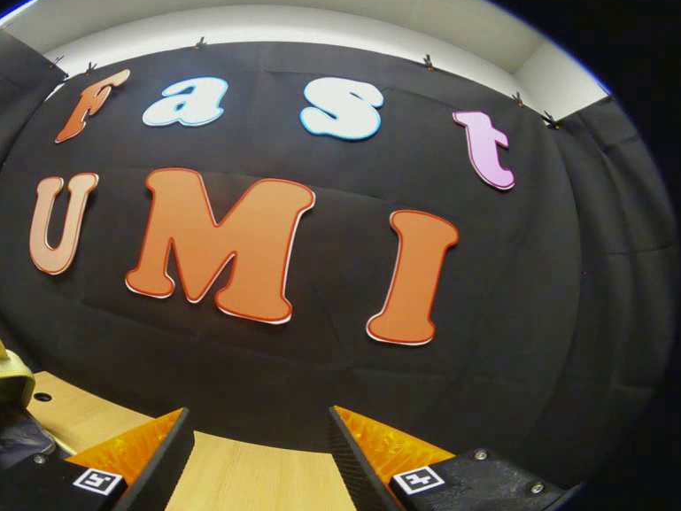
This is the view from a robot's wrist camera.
Guess how far point (407, 360) is from the lens.
A) 56.7 cm
B) 32.8 cm
A)
distance from camera to point (290, 117)?
A) 146.4 cm
B) 92.6 cm
C) 58.6 cm
C)
What is the distance between the camera and point (380, 352)?
A) 55.9 cm
B) 102.2 cm
A)
How far off is point (380, 352) from point (485, 316)?
A) 50.2 cm
B) 27.3 cm
B)
